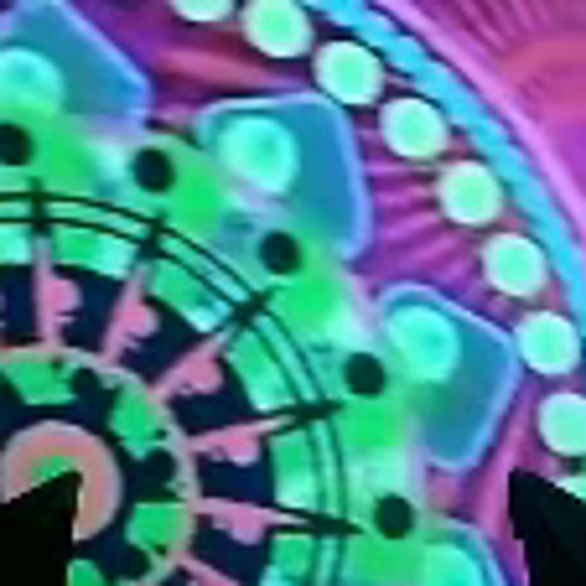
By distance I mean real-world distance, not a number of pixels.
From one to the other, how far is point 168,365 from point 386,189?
2.71 inches

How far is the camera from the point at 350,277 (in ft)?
1.005

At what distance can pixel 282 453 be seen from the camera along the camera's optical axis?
30.7cm

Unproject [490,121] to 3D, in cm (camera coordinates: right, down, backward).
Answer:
(4.8, -4.2, -30.4)

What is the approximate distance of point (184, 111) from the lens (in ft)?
1.003

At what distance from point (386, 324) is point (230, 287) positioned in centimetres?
3.9

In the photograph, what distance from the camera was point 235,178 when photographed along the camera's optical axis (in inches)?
12.05

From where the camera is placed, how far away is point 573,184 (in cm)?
30.4

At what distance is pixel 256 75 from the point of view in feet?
1.001

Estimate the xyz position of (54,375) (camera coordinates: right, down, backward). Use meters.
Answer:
(-0.059, 0.021, -0.308)

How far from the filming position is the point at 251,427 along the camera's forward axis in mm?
307

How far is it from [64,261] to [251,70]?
2.60 inches

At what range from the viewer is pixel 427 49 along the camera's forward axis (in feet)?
0.997

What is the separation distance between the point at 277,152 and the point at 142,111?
0.114ft

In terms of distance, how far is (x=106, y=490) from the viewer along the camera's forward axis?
0.308 meters

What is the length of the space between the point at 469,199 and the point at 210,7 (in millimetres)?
79

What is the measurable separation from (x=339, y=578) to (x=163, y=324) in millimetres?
76

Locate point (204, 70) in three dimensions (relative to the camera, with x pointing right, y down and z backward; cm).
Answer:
(-2.2, -5.5, -30.5)
